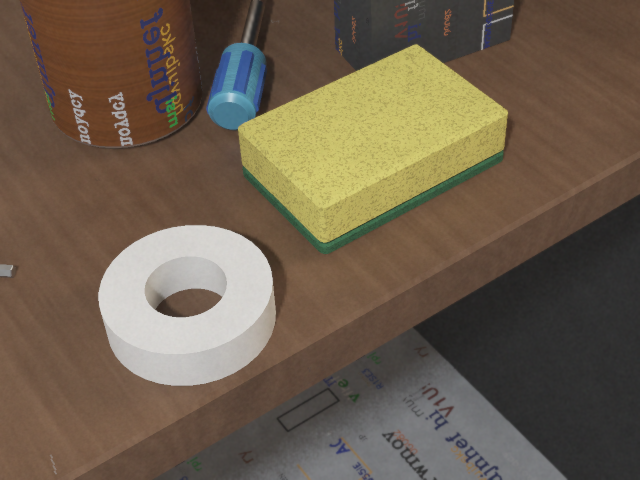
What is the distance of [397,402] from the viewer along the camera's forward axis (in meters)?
1.37

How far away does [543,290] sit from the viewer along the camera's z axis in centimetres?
114.7

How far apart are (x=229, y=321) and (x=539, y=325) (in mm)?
825

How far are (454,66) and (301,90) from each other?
78 mm

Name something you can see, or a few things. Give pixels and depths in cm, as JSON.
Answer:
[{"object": "screwdriver", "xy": [240, 76], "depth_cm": 50.8}]

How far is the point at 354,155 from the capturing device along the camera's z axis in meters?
0.46

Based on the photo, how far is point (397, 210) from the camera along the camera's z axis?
0.47 meters

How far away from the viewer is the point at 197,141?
51.4 centimetres

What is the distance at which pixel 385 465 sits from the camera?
130.8 cm

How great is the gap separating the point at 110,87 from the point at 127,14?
0.123 feet

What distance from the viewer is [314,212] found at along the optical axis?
0.44m

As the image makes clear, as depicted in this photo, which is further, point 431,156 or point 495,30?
point 495,30

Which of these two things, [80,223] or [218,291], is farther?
[80,223]

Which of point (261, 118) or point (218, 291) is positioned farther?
point (261, 118)

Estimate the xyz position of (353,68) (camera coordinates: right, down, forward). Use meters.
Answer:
(0.017, -0.086, 0.549)

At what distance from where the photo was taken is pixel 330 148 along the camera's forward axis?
461 mm

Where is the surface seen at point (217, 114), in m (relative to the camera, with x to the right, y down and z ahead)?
(-0.048, -0.058, 0.507)

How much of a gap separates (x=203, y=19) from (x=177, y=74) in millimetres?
99
